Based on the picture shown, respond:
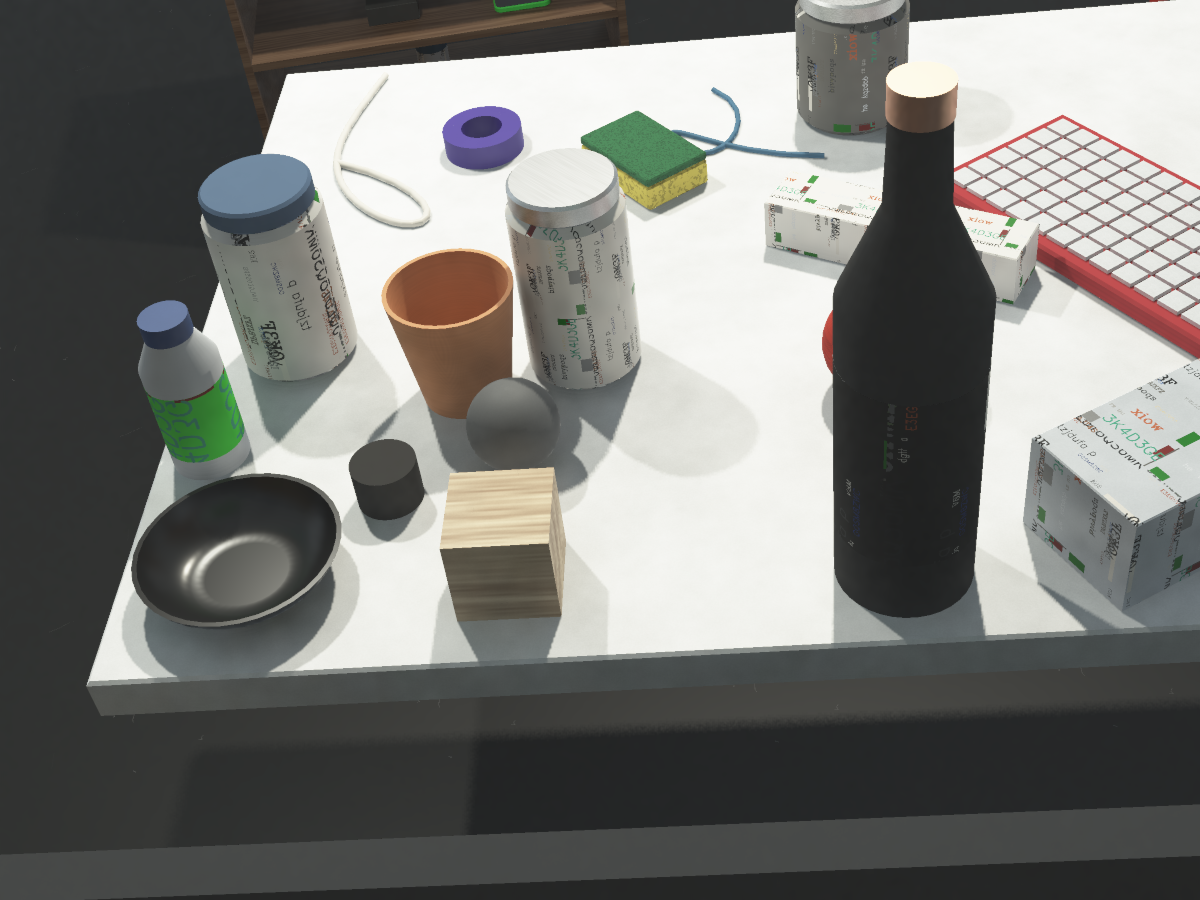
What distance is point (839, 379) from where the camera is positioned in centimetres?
77.0

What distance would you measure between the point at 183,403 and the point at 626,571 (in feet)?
0.933

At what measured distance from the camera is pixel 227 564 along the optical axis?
92.4 centimetres

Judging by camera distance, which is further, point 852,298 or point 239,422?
point 239,422

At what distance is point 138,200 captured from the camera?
2.508m

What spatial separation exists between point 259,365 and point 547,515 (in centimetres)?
28.8

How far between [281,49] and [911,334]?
5.333 feet

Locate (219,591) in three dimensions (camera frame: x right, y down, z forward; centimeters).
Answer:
(-21.8, 8.1, 90.9)

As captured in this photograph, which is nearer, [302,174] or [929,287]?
[929,287]

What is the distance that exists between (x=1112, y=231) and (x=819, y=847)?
0.638m

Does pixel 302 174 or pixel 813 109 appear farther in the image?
pixel 813 109

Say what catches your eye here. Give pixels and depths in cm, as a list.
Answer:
- jar (278,266): 98.2 cm

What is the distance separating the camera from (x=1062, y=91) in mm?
1216

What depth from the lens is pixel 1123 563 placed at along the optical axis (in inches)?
32.09

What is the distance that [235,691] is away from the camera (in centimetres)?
87.4

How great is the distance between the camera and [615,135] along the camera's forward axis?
1.185 meters

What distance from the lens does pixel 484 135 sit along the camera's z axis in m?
1.252

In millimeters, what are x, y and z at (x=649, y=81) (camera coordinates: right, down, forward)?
(40, -300, 1291)
